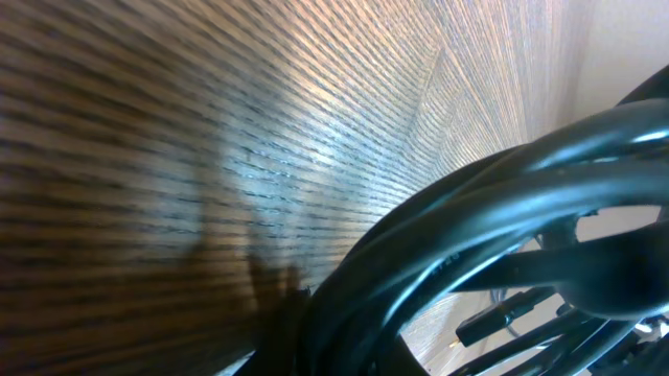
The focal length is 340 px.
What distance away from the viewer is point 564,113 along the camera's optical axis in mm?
607

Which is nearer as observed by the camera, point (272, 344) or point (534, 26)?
point (272, 344)

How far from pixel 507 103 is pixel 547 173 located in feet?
0.655

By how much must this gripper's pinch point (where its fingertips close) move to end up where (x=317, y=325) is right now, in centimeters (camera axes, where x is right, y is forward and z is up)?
(-0.3, -2.7, 0.6)

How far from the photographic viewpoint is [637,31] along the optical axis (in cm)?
53.1

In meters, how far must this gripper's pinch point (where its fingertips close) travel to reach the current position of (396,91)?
0.068

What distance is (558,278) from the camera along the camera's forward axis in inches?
2.58

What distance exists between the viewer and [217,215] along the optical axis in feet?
0.213

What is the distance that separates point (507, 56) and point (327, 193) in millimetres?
163

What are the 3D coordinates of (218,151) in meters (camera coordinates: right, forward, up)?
(-0.021, 0.061, 0.007)

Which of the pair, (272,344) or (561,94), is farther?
(561,94)

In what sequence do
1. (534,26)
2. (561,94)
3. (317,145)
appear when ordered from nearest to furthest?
(317,145)
(534,26)
(561,94)

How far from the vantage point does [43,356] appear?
48mm

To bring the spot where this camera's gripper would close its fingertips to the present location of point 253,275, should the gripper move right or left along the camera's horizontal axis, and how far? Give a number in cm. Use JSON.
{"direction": "left", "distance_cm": 1.8}

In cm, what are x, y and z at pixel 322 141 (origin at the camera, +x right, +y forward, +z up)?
(-0.3, 8.3, 1.2)

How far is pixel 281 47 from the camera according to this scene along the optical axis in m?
0.065

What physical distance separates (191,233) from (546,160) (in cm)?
6.5

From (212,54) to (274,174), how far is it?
2.8cm

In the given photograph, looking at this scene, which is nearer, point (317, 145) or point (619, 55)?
point (317, 145)

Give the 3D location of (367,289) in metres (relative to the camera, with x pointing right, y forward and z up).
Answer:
(0.006, 0.063, -0.019)

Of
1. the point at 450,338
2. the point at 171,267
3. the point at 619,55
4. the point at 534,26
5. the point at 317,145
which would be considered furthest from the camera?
the point at 619,55

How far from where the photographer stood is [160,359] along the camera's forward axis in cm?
6.4

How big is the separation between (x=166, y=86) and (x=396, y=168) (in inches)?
3.38

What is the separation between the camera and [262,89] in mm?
64

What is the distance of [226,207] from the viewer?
0.066 m

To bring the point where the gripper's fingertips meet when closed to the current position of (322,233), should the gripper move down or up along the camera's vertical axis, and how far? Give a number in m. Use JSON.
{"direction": "up", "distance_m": 0.021}
